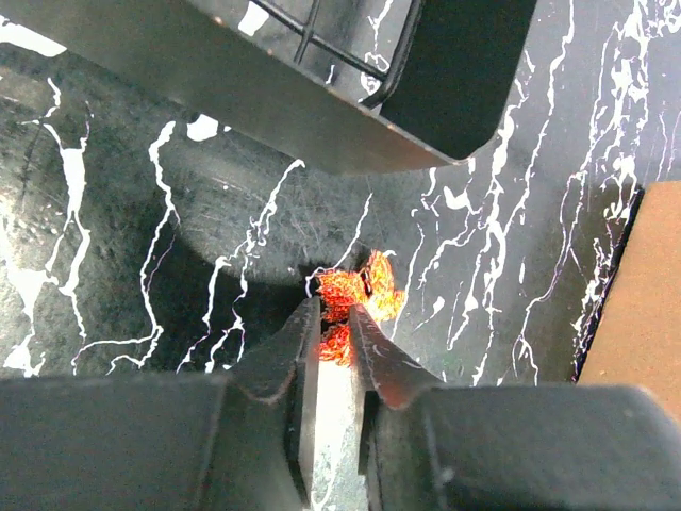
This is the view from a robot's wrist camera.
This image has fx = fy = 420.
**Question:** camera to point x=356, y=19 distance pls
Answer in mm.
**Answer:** Estimated at 152 mm.

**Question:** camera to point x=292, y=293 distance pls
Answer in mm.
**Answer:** Estimated at 150 mm.

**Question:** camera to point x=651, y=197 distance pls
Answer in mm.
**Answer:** Estimated at 266 mm.

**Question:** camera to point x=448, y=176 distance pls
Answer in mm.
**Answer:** Estimated at 183 mm.

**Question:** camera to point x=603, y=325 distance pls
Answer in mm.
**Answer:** Estimated at 254 mm.

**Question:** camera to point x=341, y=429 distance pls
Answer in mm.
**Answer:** Estimated at 167 mm.

